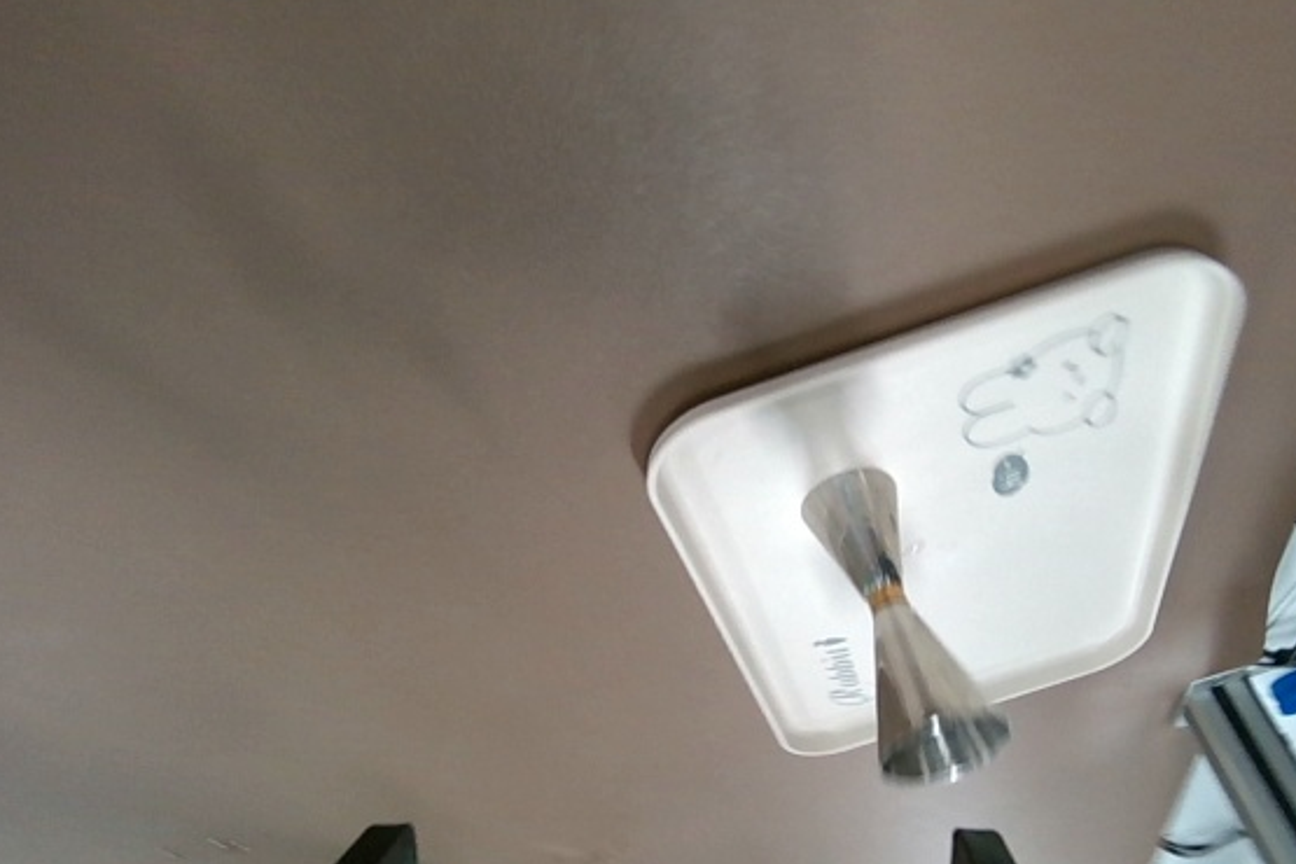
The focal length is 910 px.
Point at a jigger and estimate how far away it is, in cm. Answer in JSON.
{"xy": [897, 655], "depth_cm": 32.0}
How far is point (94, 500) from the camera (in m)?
0.293
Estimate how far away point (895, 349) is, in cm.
31.1
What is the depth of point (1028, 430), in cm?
36.3
